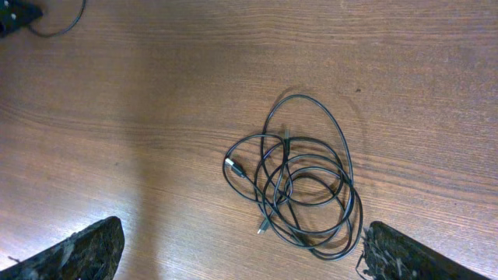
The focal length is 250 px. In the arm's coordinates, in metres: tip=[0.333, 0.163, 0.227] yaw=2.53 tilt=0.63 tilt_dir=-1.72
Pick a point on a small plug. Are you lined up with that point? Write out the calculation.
Small plug: at (237, 169)
Going straight down, the gripper lands at: (305, 190)
Gap right in the picture ≈ -0.087 m
Gap up in the picture ≈ 0.025 m
Picture right, in the arm's axes = (cos(yaw), sin(yaw)) = (cos(2.53), sin(2.53)) = (-0.819, 0.574)
Picture up, in the arm's axes = (-sin(yaw), cos(yaw)) = (-0.574, -0.819)
Move = gap right × picture right + gap up × picture up = -0.087 × (-0.819, 0.574) + 0.025 × (-0.574, -0.819) = (0.057, -0.070) m
Target = tip + move = (0.333, 0.163) + (0.057, -0.070) = (0.390, 0.093) m
Length of the move = √(0.057² + (-0.070)²) = 0.090 m
Lined up (within 0.02 m)? 0.090 ≥ 0.02, so no
